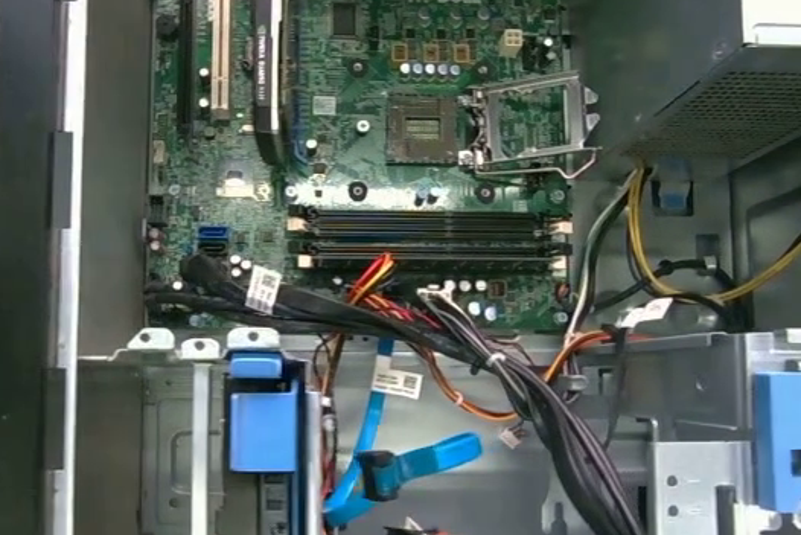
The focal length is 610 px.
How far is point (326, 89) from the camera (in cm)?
35.5
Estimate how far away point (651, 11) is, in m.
0.281
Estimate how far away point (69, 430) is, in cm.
18.9
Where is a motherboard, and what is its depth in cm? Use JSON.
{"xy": [355, 110], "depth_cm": 35.4}
